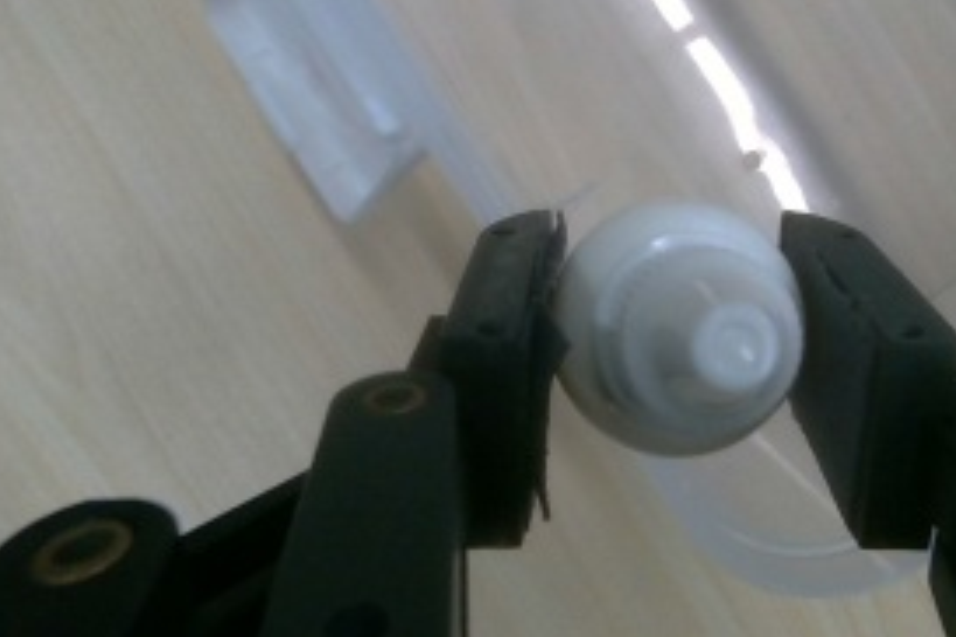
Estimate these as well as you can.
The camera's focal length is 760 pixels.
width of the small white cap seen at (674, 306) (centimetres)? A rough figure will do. about 3 cm
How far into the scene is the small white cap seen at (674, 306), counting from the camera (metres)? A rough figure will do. about 0.08 m
